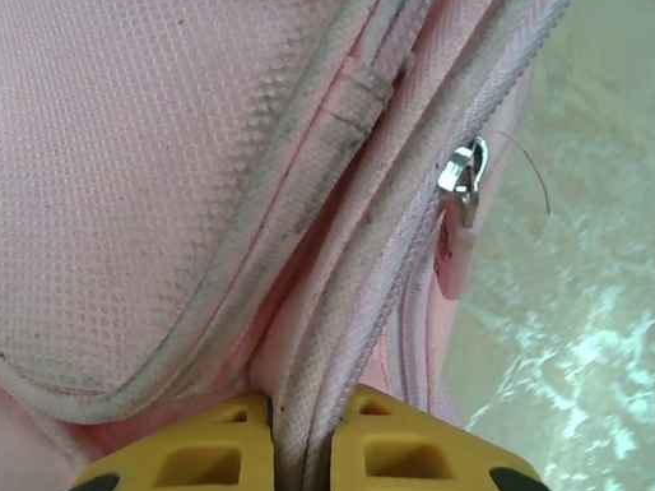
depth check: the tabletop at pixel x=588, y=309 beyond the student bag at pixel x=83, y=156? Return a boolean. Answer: True
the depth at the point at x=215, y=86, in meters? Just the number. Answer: 0.08
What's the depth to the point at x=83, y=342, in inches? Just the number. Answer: 3
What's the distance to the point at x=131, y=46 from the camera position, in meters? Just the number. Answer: 0.08
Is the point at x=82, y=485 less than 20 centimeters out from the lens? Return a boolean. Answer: True
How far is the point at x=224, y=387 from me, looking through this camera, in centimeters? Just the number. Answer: 8
